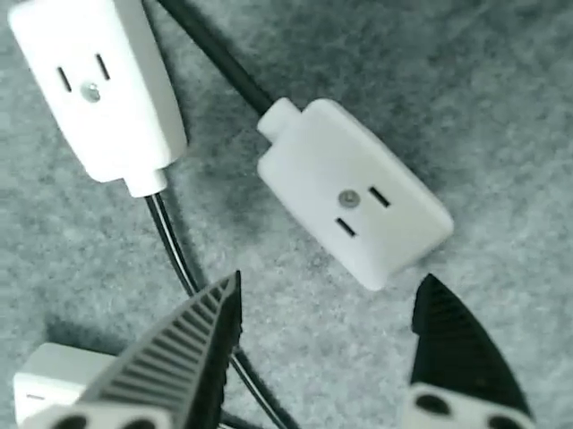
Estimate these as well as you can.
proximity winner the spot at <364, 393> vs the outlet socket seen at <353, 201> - the outlet socket seen at <353, 201>
